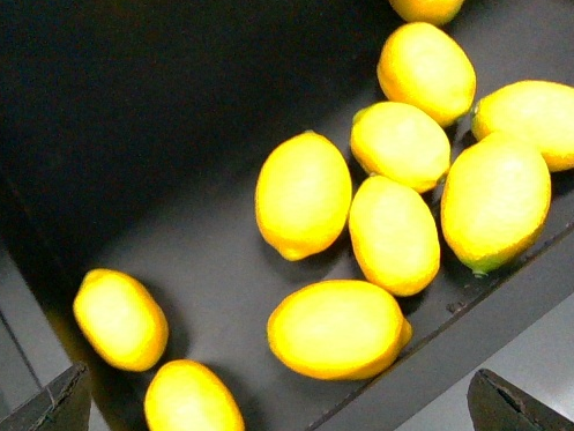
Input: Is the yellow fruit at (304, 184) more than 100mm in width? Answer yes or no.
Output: No
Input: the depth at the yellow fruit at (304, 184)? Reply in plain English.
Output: From the lens, the yellow fruit at (304, 184) is about 296mm away.
